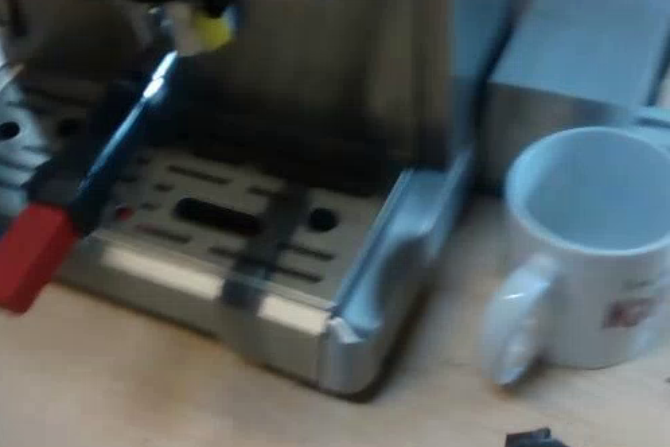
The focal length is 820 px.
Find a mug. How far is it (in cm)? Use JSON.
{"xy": [596, 256], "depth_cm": 35.8}
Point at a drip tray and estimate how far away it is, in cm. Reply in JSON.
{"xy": [213, 249], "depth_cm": 44.3}
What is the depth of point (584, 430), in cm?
41.1
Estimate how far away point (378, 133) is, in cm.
45.9
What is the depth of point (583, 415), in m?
0.415
